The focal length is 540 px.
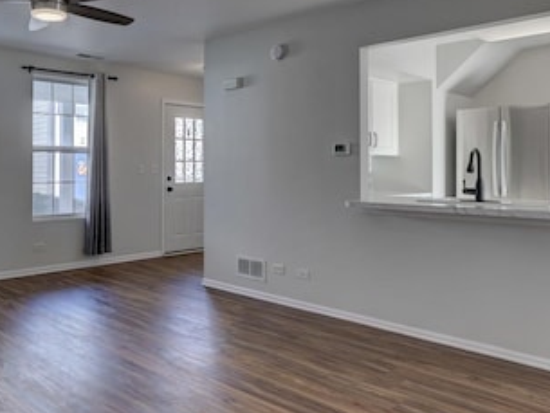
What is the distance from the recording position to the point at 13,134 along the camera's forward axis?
18.5 feet

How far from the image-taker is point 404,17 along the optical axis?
13.7 ft

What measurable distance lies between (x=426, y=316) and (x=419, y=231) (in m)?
0.62

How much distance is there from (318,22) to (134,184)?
3.45 meters

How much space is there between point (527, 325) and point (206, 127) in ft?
10.8

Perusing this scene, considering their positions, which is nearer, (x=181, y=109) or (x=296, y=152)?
(x=296, y=152)

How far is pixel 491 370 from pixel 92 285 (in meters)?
3.70

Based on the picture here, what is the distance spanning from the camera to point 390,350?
4010mm

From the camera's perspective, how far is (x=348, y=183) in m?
4.60

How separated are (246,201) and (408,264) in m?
1.66

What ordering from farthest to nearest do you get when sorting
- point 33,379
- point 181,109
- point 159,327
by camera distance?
point 181,109
point 159,327
point 33,379

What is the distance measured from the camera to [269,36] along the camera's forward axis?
16.4ft

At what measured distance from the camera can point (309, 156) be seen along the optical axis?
190 inches

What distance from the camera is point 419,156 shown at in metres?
6.13

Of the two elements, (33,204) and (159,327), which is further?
(33,204)

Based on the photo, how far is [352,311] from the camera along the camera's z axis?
184 inches

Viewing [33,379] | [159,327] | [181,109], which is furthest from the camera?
[181,109]

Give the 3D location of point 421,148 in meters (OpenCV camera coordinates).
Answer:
(1.51, -0.65, 6.10)

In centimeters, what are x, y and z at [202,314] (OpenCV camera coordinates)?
(-64, 91, 463)

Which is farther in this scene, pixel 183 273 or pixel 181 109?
pixel 181 109

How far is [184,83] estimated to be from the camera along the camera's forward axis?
24.7 feet

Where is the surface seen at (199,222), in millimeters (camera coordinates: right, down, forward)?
(-1162, 229, 7950)

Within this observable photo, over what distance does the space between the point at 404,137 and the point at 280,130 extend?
1.82 m
